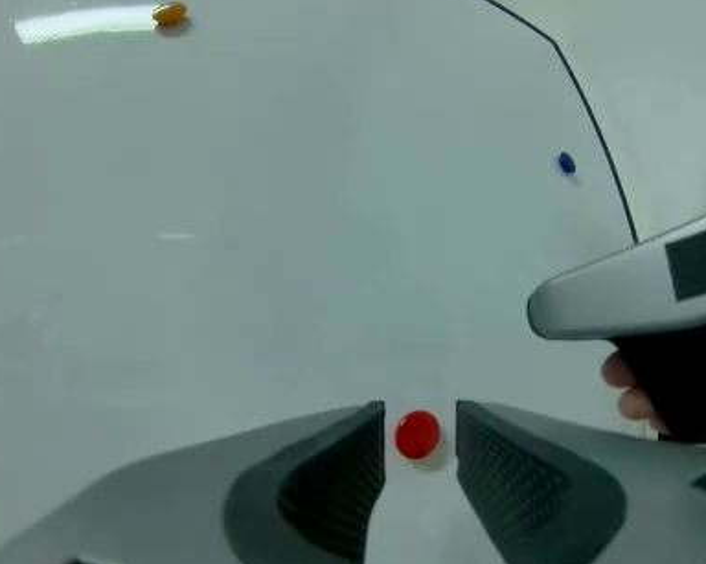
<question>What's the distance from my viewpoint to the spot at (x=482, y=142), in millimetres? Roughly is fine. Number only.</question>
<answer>216</answer>
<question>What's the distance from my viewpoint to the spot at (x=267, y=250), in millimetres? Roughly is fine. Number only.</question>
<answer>149</answer>
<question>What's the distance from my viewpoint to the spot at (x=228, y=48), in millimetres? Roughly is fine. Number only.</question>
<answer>164</answer>
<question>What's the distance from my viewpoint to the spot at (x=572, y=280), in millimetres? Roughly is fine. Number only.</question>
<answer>80</answer>
